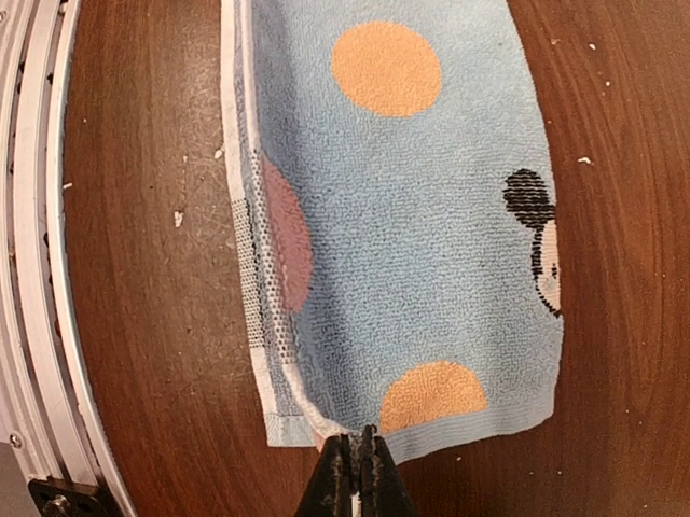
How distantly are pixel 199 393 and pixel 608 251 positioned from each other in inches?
7.59

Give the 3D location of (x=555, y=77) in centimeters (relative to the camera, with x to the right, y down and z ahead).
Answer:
(9.6, -8.4, 13.9)

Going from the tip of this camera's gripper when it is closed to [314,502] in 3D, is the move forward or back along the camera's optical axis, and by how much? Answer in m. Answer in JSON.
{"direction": "back", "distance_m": 0.031}

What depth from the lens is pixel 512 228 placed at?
0.456 ft

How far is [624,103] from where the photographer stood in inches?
5.46

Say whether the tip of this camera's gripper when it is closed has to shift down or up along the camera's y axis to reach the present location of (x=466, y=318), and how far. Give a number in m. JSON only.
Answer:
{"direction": "up", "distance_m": 0.030}

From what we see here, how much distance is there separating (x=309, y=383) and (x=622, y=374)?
0.151 m

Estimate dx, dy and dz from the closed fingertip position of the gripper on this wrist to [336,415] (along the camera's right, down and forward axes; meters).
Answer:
(-0.007, 0.009, 0.045)

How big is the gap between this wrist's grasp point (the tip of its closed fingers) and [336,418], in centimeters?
4.7

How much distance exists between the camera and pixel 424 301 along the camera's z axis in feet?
0.457

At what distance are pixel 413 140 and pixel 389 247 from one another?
43 millimetres

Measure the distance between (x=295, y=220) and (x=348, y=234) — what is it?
2.1 cm

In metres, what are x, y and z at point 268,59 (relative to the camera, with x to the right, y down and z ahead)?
(-0.033, -0.081, 0.133)

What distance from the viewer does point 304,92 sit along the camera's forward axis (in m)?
0.137

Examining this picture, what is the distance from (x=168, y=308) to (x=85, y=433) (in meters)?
0.096

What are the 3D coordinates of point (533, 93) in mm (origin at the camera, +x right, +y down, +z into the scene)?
(82, -73, 139)

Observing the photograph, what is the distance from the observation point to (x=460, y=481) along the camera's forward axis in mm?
140

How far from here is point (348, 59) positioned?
0.138 meters

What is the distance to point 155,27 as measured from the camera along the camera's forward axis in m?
0.139

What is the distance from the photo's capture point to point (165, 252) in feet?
0.457

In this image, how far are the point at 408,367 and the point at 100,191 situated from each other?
15.6cm

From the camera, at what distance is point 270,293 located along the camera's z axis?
13.2 centimetres
